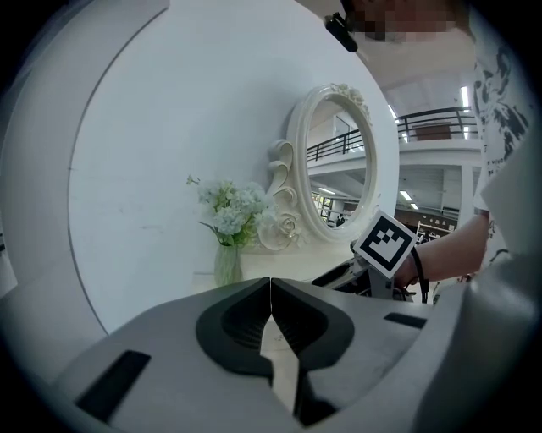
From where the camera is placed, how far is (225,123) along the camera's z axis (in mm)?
305

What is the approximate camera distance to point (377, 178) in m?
0.519

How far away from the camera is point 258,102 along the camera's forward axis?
32.3 cm

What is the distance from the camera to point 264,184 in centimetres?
37.8

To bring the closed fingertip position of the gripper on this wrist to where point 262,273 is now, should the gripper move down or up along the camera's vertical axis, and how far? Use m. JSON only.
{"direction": "down", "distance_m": 0.073}

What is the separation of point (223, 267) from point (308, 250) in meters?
0.289

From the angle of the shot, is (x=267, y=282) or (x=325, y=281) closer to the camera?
(x=267, y=282)

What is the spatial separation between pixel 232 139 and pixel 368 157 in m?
0.658

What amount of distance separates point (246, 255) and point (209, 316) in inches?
11.52

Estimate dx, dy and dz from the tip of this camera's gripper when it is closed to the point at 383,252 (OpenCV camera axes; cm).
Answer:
(13.3, -0.8, 1.6)

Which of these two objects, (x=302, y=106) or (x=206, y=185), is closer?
(x=206, y=185)

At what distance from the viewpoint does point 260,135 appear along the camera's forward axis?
348 millimetres

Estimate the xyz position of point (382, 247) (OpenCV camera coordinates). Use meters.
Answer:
(0.141, 0.039, 0.128)

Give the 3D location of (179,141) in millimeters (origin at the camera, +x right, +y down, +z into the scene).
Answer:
(-237, -198, 270)

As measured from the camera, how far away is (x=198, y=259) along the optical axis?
1.108ft

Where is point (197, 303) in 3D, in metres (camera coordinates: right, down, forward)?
(-0.043, 0.052, 0.062)

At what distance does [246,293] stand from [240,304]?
0.034ft

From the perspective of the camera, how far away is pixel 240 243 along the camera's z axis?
25.3cm

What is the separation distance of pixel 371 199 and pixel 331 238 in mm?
323

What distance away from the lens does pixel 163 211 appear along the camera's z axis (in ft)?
0.931

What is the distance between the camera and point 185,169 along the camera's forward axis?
11.43 inches

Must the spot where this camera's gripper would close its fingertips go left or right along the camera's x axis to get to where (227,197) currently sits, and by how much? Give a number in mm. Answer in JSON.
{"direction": "left", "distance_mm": 78}

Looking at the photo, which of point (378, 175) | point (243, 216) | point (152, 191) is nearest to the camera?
point (243, 216)

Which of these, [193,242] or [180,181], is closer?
[180,181]

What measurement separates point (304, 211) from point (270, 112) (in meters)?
0.335

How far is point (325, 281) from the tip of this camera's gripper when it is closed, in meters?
0.159

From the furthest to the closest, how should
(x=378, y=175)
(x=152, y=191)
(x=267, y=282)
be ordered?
1. (x=378, y=175)
2. (x=152, y=191)
3. (x=267, y=282)
